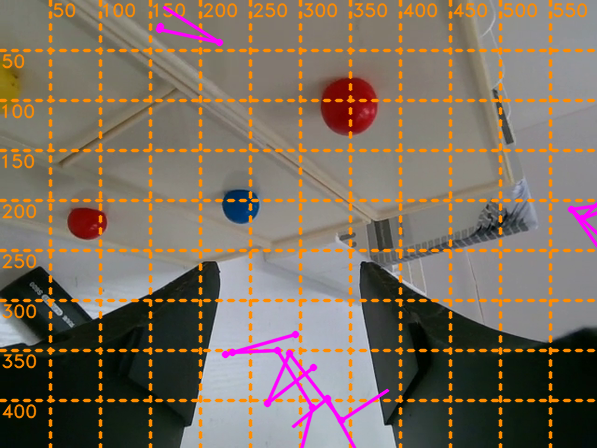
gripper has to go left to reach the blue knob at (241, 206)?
yes
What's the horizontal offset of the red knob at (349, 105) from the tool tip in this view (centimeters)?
right 2.1
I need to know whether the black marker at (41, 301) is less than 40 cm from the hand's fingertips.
yes
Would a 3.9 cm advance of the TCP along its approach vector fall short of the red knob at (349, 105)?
no
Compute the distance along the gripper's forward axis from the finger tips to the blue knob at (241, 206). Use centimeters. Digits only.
4.4
